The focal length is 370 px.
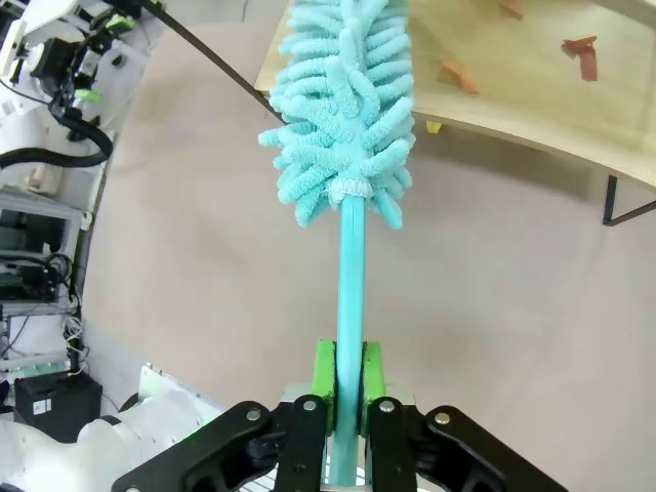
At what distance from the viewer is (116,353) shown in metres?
1.86

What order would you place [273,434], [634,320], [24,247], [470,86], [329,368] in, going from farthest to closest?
1. [24,247]
2. [634,320]
3. [470,86]
4. [329,368]
5. [273,434]

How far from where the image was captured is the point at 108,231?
27.34 inches

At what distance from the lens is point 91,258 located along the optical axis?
72.6 cm

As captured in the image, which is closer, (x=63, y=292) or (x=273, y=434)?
(x=273, y=434)

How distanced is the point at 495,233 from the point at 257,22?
504 mm

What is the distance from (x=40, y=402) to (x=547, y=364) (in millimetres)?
2233

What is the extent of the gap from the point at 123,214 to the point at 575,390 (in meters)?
0.79

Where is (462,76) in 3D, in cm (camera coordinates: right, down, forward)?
(11.3, -14.4, 26.0)

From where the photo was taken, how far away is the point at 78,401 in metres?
1.76

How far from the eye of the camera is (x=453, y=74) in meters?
0.26

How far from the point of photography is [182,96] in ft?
2.00

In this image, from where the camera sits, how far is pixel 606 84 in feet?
0.68

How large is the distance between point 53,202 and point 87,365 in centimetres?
104.8

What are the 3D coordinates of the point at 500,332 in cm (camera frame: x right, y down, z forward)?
(20.1, 8.5, 38.2)

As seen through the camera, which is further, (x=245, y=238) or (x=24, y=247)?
(x=24, y=247)

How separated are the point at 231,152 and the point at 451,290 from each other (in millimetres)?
380

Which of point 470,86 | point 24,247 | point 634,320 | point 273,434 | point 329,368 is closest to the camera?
point 273,434

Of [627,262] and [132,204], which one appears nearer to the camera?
[627,262]

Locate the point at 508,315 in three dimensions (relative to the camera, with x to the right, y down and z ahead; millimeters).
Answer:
(209, 65, 379)

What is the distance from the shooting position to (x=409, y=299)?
1.412 feet

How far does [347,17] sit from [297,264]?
0.37 metres

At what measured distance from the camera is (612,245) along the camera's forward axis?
326 mm
